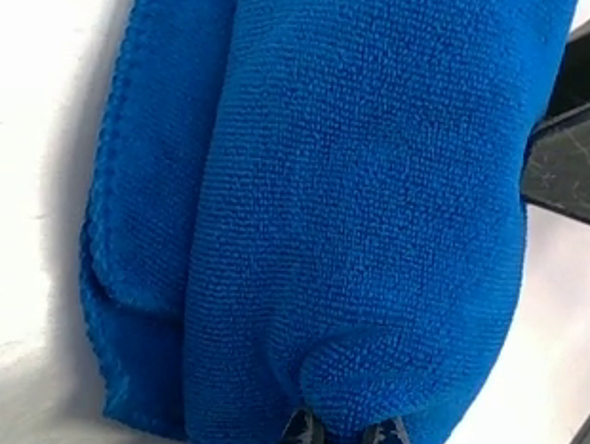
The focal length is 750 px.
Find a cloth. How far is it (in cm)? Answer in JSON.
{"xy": [347, 33], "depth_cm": 12.4}
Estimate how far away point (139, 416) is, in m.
0.150
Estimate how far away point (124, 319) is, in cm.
14.6
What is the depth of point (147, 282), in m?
0.145
